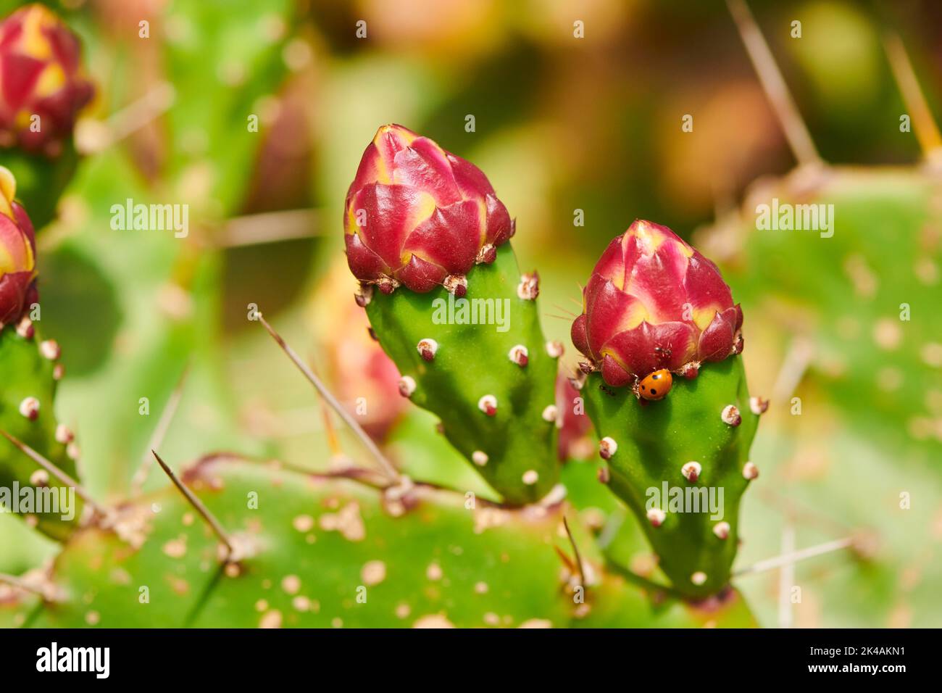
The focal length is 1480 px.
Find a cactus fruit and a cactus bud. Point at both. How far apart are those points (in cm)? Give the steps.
Cactus fruit: at (455, 306), depth ≈ 21.7 cm
Cactus bud: at (693, 416), depth ≈ 21.3 cm
Gap in the image plane ≈ 3.8 cm
Depth gap = 21.7 - 21.3 = 0.4 cm
Total distance = sqrt(gap in the image plane^2 + depth gap^2) = sqrt(3.8^2 + 0.4^2) = 3.8 cm
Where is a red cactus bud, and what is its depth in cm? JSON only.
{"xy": [419, 214], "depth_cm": 21.3}
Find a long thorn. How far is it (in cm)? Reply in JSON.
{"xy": [333, 404], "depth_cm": 23.8}
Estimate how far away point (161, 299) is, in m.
0.320
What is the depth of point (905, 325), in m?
0.301
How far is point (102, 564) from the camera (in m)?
0.239
